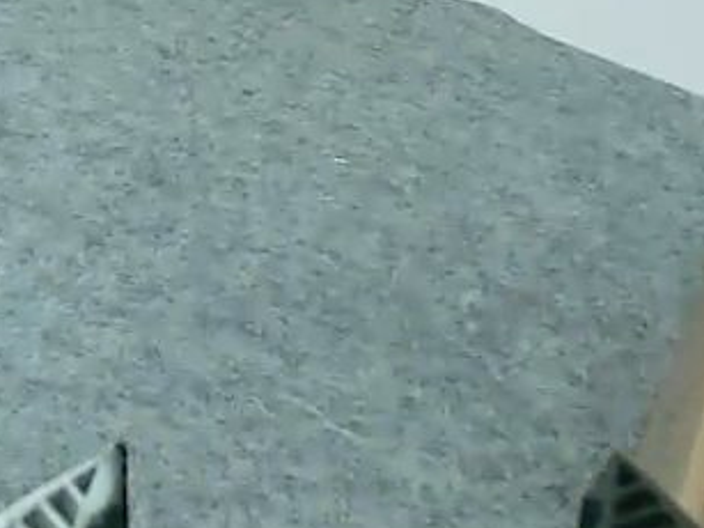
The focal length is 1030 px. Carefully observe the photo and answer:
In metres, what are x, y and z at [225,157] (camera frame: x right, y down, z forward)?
(-0.048, -0.041, 0.393)

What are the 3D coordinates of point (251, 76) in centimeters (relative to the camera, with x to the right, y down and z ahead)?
(-4.2, -7.8, 43.2)

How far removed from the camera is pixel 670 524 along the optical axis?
4.43 inches

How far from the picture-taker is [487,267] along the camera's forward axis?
39.6 cm

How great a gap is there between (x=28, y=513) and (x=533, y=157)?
1.196 feet

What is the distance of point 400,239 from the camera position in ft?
1.289

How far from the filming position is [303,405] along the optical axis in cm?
32.5

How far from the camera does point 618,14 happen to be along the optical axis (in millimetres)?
537

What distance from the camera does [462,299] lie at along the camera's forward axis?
15.00 inches

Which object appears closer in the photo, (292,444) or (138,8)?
(292,444)

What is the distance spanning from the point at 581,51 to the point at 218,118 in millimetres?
196

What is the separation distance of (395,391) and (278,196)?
92 mm

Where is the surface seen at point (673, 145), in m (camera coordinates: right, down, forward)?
(0.140, -0.051, 0.477)

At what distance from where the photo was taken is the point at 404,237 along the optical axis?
1.295ft

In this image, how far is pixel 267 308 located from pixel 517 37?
22.5 centimetres

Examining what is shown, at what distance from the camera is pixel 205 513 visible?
0.286m

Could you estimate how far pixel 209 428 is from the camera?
30.6 centimetres

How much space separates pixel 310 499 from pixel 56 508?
194mm

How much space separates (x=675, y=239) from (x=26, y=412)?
0.267m
